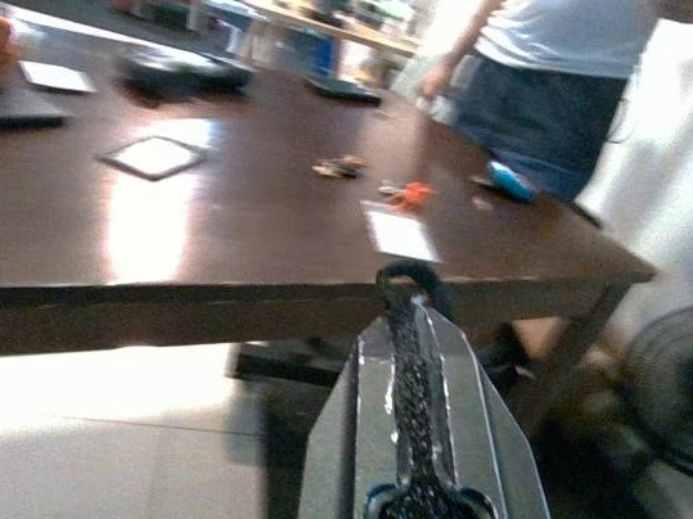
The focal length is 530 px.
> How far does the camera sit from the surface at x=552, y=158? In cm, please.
101.4 centimeters
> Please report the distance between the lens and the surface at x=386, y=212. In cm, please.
59.2 centimeters
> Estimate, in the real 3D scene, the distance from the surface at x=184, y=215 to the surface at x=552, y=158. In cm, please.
79.2 centimeters
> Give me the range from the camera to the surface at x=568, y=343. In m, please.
0.757 meters
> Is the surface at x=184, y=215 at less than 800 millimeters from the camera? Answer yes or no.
yes
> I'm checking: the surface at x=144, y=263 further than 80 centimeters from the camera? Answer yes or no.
no
